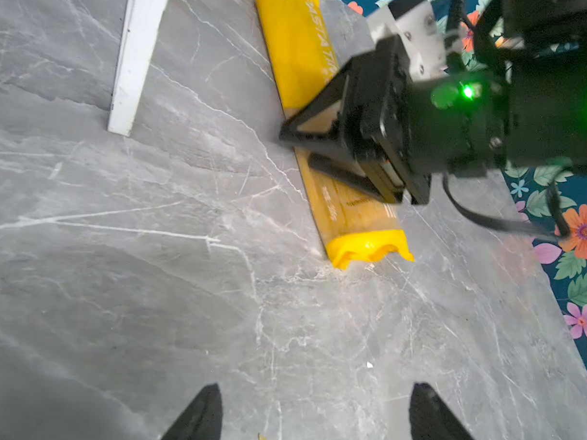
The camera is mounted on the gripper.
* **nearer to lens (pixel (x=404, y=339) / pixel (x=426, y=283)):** pixel (x=404, y=339)
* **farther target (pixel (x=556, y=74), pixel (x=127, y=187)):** pixel (x=127, y=187)
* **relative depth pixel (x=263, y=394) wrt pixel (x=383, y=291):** -8.9 centimeters
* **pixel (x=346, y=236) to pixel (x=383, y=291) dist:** 6.6 centimeters
